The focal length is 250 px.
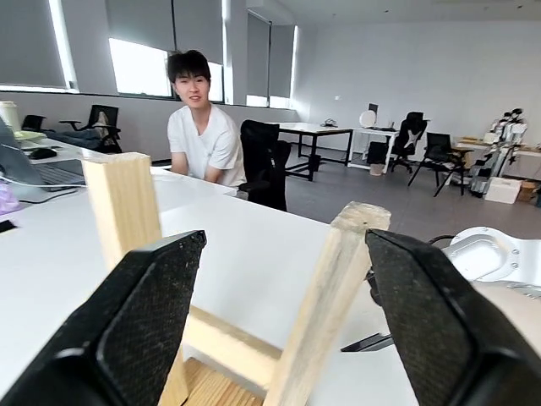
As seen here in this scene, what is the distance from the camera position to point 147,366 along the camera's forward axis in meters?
0.061

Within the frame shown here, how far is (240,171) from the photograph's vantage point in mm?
1154

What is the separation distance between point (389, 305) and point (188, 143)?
3.679 ft

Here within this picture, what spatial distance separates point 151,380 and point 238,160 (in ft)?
3.625

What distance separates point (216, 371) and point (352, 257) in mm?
225

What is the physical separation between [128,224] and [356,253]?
12.3 centimetres

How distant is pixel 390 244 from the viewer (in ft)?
0.262

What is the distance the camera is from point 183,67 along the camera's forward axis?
955 mm

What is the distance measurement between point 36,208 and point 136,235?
28.20 inches

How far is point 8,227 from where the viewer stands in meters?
0.540

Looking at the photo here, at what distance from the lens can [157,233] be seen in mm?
148

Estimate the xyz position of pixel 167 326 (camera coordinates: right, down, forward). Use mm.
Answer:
(-30, 30, 71)

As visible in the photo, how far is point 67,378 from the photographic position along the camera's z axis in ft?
0.145

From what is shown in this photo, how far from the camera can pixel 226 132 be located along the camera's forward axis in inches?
40.90

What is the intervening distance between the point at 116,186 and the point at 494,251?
0.358 metres

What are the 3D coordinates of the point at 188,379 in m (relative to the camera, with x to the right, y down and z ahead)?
(-0.090, 0.160, 0.257)

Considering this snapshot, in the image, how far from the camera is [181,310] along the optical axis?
7.9 cm

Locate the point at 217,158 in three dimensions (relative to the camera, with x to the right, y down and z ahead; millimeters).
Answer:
(-249, -251, 1054)
